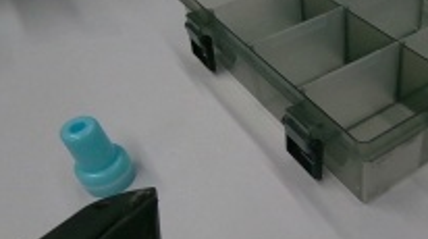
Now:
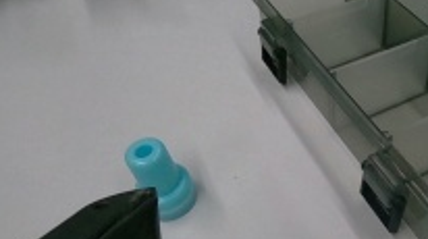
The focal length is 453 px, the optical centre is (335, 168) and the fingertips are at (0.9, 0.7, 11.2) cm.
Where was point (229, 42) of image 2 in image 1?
[162, 43]
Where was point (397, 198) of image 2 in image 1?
[314, 142]
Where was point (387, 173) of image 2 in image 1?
[303, 121]
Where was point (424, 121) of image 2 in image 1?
[332, 75]
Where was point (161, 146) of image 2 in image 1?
[94, 123]
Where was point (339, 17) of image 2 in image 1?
[258, 4]
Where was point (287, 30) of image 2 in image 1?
[210, 18]
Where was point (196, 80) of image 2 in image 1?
[131, 77]
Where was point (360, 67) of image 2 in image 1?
[277, 40]
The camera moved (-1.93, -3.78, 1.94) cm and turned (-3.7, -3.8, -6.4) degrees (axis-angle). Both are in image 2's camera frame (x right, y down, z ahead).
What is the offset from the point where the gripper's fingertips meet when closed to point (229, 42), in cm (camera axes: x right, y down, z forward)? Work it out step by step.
In image 1: (162, 43)
Lens distortion: small
Without the rotation = (162, 43) rotated by (3.7, 3.8, 6.4) degrees = (209, -3)
Shift in y = -3 - 42 = -45 px
Pixels from centre = -3 - 168 = -171 px
Depth = (focal length · move down - pixels from centre · move ahead) / shift = (453 · (-3.78) - (-171) · 1.94) / (-45) = (-1712.34 - (-331.74)) / (-45) = -1380.6 / (-45) = 30.7 cm
Right of the camera = (x - centre x) · depth / focal length = (229 - 335) · 30.7 / 453 = -7.2 cm
Down from the camera = (y - centre y) · depth / focal length = (42 - 168) · 30.7 / 453 = -8.5 cm
From the fingertips = (right, down, depth) - fingertips = (-7.2, -8.5, 30.7) - (0.9, 0.7, 11.2) = (-8.1, -9.2, 19.5) cm
Would closing now pinch that exact spot? no
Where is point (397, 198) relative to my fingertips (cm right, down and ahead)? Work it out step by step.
In image 1: (314, 142)
Lens distortion: small
Without the rotation = (314, 142) rotated by (3.7, 3.8, 6.4) degrees = (349, 112)
Shift in y = 112 - 198 = -86 px
Pixels from centre = 112 - 168 = -56 px
Depth = (focal length · move down - pixels from centre · move ahead) / shift = (453 · (-3.78) - (-56) · 1.94) / (-86) = (-1712.34 - (-108.64)) / (-86) = -1603.7 / (-86) = 18.6 cm
Right of the camera = (x - centre x) · depth / focal length = (397 - 335) · 18.6 / 453 = 2.5 cm
Down from the camera = (y - centre y) · depth / focal length = (198 - 168) · 18.6 / 453 = 1.2 cm
From the fingertips = (right, down, depth) - fingertips = (2.5, 1.2, 18.6) - (0.9, 0.7, 11.2) = (1.6, 0.5, 7.4) cm
Would closing now pinch that exact spot? no
